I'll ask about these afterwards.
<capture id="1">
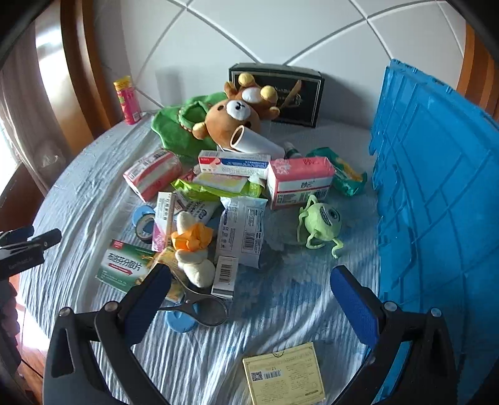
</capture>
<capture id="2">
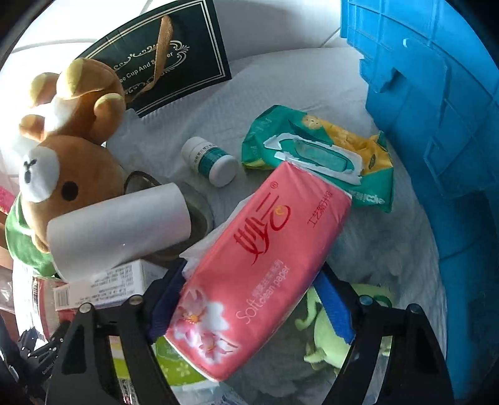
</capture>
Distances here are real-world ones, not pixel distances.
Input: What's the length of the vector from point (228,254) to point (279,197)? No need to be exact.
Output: 4 centimetres.
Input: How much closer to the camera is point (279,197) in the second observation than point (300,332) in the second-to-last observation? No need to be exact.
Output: 13 centimetres.
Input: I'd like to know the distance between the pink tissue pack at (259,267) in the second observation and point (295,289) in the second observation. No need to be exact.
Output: 2 centimetres.
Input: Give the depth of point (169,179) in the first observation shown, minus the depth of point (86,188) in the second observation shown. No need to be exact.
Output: 29 centimetres.
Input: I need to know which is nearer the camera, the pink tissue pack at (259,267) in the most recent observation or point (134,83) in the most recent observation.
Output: The pink tissue pack at (259,267) in the most recent observation.
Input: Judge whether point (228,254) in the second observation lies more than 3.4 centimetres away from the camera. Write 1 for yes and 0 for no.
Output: 1
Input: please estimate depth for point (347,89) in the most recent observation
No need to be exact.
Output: 24 centimetres.
